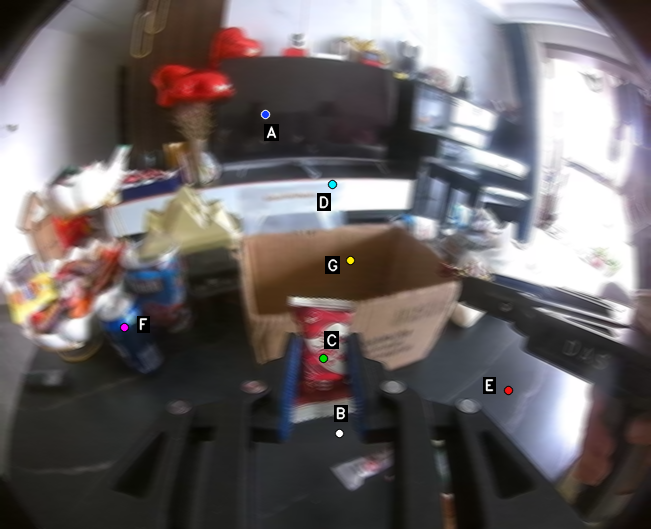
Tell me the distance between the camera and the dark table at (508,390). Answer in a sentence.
Seen from the camera, the dark table at (508,390) lies at a depth of 282 millimetres.
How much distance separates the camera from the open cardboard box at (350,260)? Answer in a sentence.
The depth at the open cardboard box at (350,260) is 375 millimetres.
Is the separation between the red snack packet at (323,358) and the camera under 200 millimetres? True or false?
True.
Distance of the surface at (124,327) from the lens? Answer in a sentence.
The surface at (124,327) lies at roughly 234 millimetres from the camera.
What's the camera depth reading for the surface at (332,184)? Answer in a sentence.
Measured from the camera, the surface at (332,184) is 467 millimetres away.
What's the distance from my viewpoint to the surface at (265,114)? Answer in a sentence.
As far as I can tell, the surface at (265,114) is 1284 millimetres from the camera.
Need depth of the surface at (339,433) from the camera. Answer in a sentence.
From where the picture was taken, the surface at (339,433) is about 254 millimetres away.
